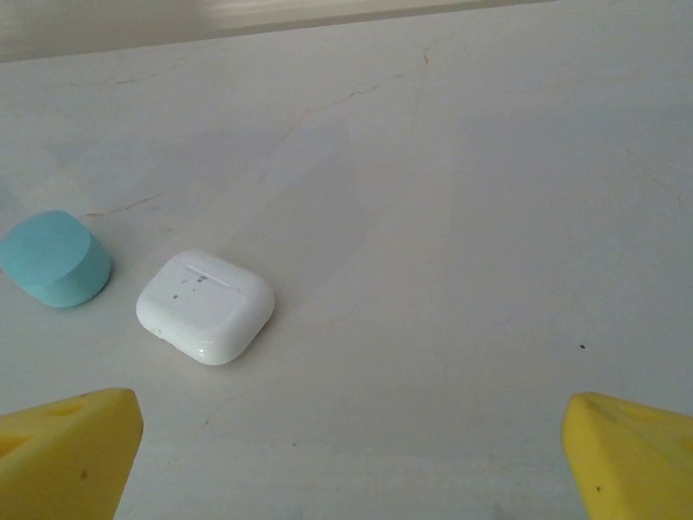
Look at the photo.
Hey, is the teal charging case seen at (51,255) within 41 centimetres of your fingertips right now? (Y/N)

Y.

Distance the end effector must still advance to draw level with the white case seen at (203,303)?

8.1 centimetres.

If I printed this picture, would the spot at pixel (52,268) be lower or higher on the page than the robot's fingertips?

Higher.

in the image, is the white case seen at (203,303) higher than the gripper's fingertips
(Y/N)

Y.

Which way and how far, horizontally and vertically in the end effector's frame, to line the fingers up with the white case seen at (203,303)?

Left 6.1 centimetres, then down 2.4 centimetres.

